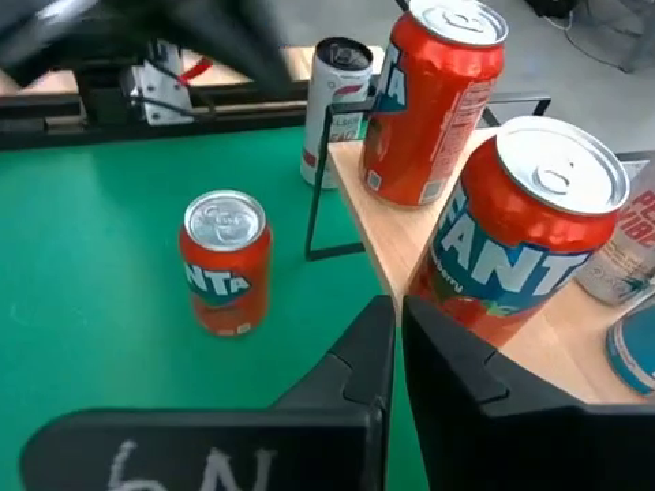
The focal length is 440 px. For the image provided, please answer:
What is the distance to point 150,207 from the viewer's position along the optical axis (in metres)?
0.465

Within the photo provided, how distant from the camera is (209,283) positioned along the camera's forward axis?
318mm

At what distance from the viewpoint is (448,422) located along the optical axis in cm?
7.0

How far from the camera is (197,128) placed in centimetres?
53.3

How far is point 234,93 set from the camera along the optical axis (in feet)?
1.852

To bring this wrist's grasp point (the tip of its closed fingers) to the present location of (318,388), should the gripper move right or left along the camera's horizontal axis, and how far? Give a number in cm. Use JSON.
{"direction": "left", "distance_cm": 2.1}

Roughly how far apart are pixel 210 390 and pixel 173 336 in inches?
2.32

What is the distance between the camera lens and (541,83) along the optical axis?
7.618ft

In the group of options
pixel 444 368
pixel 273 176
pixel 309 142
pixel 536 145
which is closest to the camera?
pixel 444 368

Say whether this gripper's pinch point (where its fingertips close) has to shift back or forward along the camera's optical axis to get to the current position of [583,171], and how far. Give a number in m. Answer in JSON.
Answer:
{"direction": "forward", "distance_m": 0.056}

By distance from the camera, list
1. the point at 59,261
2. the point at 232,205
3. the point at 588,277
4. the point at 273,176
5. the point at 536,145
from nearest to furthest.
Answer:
the point at 536,145 < the point at 588,277 < the point at 232,205 < the point at 59,261 < the point at 273,176

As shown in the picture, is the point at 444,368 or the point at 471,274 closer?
the point at 444,368

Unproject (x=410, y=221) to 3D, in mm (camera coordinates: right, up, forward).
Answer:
(57, 17, 300)

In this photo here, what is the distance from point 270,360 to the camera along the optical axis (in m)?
0.382

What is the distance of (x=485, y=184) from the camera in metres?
0.166

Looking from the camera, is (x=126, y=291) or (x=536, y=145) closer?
(x=536, y=145)

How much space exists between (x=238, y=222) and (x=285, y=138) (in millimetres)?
270

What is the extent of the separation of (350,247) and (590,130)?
218.1cm

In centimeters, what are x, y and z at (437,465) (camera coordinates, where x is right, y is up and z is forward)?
(1.9, -3.9, 7.7)

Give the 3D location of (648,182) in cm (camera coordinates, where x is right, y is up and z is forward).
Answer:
(17.4, 3.4, 22.4)

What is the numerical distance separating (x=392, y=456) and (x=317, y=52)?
1.157ft

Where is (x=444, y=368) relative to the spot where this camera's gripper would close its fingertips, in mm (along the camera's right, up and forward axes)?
(-1, -3, -38)

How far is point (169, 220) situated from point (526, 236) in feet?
1.248

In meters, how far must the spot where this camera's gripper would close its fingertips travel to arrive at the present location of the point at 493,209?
0.077

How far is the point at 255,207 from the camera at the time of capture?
32.2 cm

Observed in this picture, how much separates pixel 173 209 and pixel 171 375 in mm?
178

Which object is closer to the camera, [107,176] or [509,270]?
[509,270]
